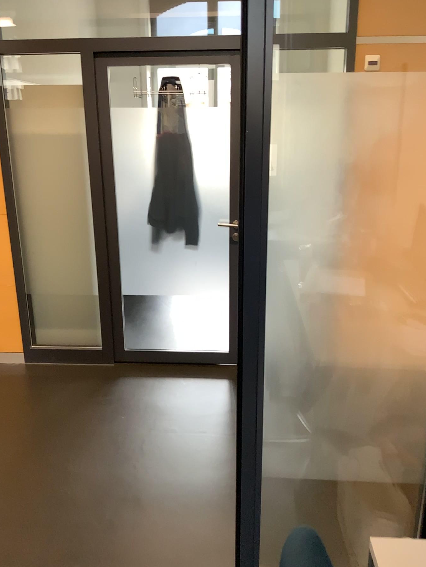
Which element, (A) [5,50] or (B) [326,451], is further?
(A) [5,50]

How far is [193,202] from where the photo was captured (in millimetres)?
3320

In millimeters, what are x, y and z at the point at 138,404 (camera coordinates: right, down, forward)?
(-451, 736, 3082)

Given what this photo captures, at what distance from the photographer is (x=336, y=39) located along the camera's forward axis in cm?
289

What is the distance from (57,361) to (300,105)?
9.45ft

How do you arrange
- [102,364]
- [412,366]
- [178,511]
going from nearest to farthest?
[412,366] < [178,511] < [102,364]

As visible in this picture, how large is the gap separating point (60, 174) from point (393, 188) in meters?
2.13

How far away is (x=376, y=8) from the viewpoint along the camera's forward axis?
2861mm

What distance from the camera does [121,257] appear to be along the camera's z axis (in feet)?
11.2

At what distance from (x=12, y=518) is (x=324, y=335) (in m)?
1.54

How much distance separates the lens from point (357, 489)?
2088 mm

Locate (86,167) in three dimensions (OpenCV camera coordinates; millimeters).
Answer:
(-834, -767, 3312)

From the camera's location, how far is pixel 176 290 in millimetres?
3492

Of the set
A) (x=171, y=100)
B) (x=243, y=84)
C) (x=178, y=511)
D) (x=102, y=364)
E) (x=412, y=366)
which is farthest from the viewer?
(x=102, y=364)

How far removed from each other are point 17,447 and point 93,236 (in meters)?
1.43

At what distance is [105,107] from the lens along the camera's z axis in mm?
3140

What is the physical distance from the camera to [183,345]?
381 centimetres

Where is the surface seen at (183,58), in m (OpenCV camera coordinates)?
(-0.17, -1.35, 3.00)

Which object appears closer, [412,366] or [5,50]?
[412,366]

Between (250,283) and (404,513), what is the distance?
1086 millimetres

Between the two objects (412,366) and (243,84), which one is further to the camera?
(412,366)

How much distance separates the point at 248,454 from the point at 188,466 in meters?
1.01

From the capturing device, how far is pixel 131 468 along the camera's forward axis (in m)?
2.50
